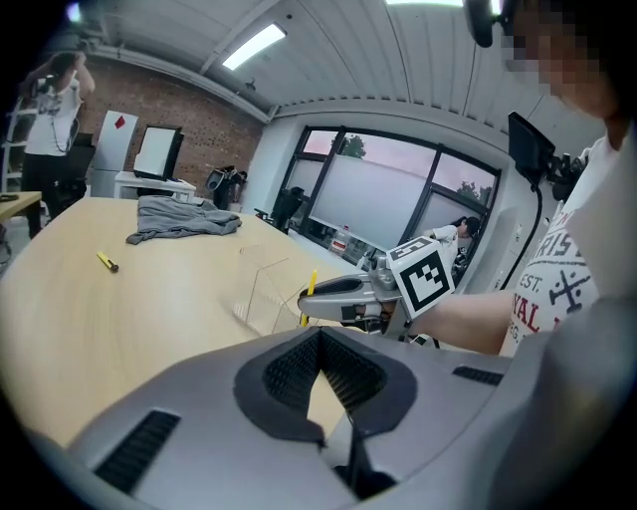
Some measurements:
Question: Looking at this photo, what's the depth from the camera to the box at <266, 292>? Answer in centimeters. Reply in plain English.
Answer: The box at <266, 292> sits 20.6cm from the camera.

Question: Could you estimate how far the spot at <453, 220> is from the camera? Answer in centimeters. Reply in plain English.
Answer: In this image, the depth of the spot at <453, 220> is roughly 164.6cm.

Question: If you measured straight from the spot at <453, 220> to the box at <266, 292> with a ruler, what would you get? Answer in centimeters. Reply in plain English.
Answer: distance from the spot at <453, 220> to the box at <266, 292> is roughly 245.7cm

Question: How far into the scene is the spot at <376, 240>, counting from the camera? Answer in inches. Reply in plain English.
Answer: The distance between the lens and the spot at <376, 240> is 87.2in.

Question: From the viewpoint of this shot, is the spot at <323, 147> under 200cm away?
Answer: nope

